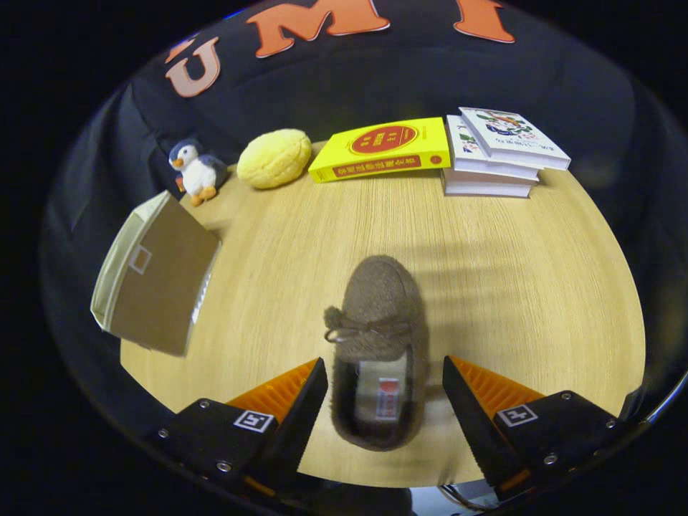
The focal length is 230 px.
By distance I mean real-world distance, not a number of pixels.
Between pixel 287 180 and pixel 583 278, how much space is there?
0.55 meters

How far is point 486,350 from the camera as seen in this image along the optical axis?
0.650 ft

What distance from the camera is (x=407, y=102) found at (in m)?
0.46

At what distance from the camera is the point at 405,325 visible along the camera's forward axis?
0.19m

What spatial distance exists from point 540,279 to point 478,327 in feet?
0.37

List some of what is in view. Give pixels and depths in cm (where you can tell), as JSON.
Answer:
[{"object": "yellow round plush", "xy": [274, 158], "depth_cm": 40.6}, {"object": "wooden worktop", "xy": [527, 286], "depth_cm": 21.6}, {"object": "brown fuzzy shoe", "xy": [380, 343], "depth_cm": 17.9}, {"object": "yellow book", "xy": [382, 148], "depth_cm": 36.5}, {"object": "toy penguin", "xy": [196, 168]}]

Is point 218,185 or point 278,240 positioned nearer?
point 278,240

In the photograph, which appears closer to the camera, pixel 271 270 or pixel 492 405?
pixel 492 405

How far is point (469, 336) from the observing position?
0.700ft

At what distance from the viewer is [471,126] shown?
32.0 centimetres

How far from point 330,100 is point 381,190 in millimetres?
405

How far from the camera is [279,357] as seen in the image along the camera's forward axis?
0.887 feet

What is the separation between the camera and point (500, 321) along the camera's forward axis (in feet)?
0.68

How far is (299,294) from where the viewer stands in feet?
1.03

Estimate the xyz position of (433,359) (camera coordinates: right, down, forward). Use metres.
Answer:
(0.091, 0.124, 0.215)

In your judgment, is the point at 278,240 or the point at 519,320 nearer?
the point at 519,320

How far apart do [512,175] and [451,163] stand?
10.3cm

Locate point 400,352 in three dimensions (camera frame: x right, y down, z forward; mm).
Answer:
(43, 88, 172)
